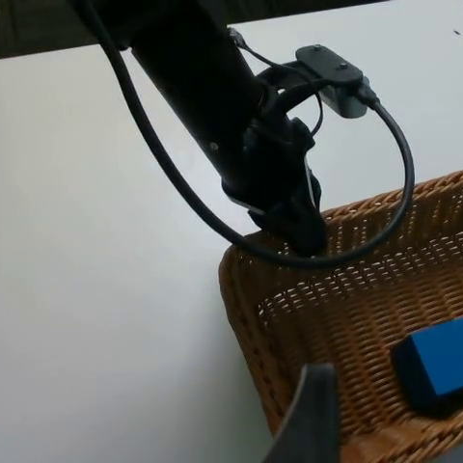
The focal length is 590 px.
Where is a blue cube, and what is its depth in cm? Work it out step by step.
Location: (441, 363)
Opposite edges: (423, 329), (454, 395)
Apparent span = sqrt((454 - 423)^2 + (395 - 329)^2) = 73 px
Real span: about 5.3 cm
Depth = focal length * real span / apparent span = 590 * 5.3 / 73 = 42.8 cm
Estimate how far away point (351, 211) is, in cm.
50.4
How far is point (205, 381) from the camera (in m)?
0.477
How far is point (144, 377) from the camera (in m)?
0.473
